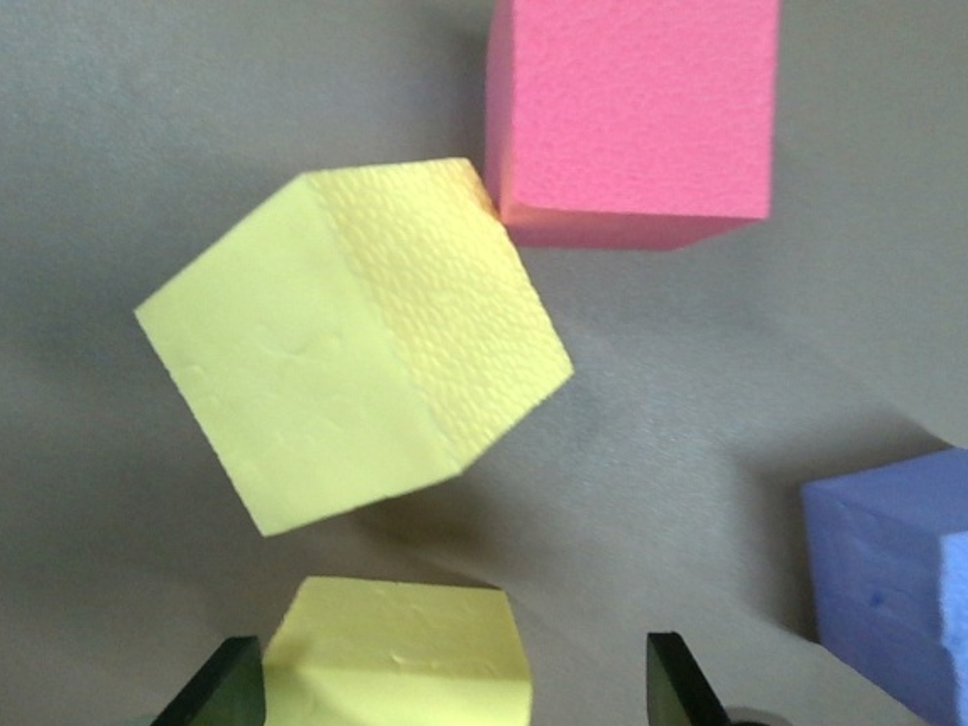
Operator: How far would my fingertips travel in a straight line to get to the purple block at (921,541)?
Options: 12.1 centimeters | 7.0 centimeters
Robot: 12.1 centimeters
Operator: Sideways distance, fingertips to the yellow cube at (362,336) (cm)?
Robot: Left by 1.4 centimeters.
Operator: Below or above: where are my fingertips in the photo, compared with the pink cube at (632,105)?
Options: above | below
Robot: below
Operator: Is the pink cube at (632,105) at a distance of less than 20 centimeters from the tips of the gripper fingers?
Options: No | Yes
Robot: Yes
